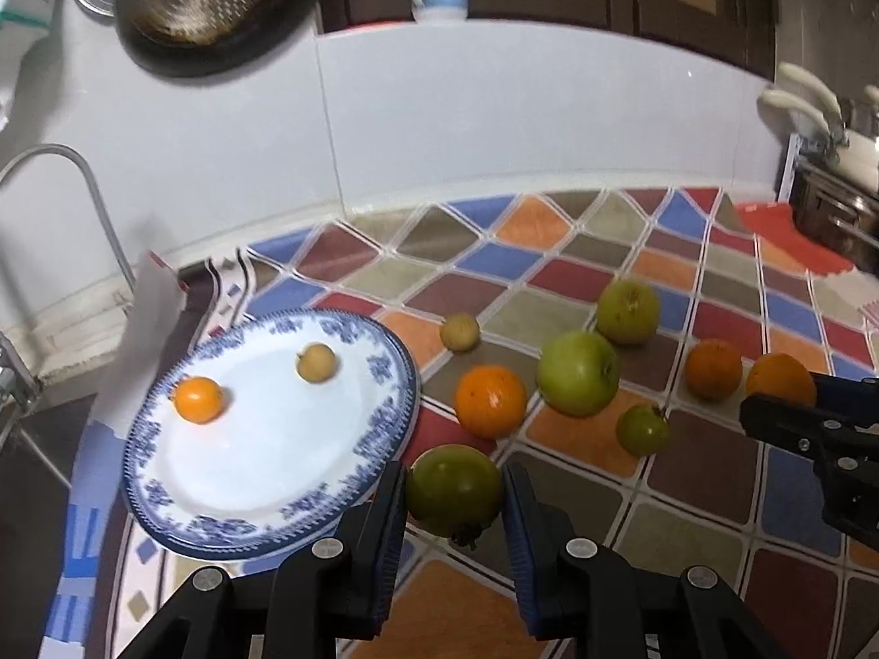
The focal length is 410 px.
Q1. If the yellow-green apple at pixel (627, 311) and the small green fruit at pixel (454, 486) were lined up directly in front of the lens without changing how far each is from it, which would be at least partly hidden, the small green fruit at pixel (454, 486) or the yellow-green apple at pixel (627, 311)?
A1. the yellow-green apple

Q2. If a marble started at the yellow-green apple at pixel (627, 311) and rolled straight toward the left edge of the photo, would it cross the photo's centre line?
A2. yes

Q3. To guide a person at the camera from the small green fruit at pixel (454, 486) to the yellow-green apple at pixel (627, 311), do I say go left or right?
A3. right

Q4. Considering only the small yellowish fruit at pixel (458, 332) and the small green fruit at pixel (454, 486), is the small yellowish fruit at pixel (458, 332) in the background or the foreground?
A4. the background

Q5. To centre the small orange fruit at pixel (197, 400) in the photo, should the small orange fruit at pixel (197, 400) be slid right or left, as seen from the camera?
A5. right

